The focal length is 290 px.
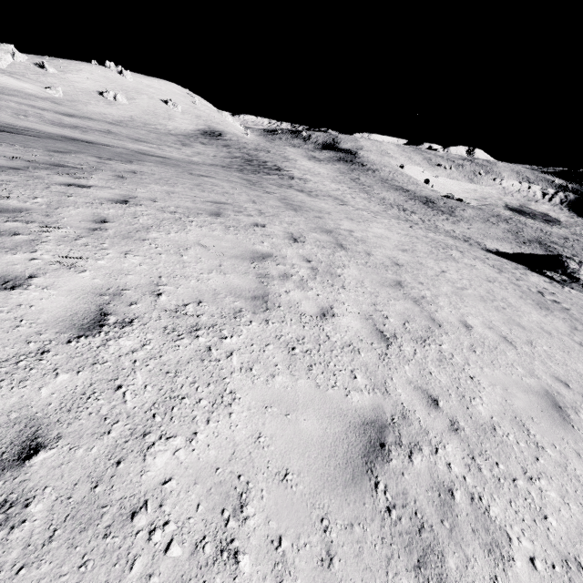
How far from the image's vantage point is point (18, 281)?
3152mm

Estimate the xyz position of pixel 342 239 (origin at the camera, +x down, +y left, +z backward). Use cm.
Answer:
(-196, -193, -1091)

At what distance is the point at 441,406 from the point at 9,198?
23.6ft

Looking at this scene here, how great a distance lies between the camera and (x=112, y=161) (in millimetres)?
10242

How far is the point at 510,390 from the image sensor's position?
4.92 meters

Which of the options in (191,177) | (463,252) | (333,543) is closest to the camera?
(333,543)

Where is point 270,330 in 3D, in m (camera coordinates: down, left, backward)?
(0.53, 0.29, -3.98)

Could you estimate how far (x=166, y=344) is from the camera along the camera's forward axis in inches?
123

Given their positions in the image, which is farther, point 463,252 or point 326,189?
point 326,189

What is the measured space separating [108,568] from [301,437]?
1569mm

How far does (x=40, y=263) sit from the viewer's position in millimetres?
3525

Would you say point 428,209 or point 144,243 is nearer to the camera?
point 144,243

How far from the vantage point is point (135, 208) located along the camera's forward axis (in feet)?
19.8

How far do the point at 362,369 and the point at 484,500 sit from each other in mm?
1766

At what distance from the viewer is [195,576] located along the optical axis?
66.4 inches

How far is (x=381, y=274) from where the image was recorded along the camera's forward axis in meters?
8.41

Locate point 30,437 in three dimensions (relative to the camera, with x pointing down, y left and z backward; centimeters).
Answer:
(100, 178, -199)

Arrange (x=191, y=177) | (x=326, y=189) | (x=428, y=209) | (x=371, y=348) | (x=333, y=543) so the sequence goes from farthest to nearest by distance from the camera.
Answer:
1. (x=428, y=209)
2. (x=326, y=189)
3. (x=191, y=177)
4. (x=371, y=348)
5. (x=333, y=543)

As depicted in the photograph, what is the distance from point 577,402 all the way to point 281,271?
602 centimetres

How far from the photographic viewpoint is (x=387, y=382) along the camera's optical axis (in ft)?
13.0

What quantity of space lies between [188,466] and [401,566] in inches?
66.6

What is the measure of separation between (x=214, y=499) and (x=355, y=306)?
4325mm

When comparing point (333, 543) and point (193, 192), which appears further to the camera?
point (193, 192)
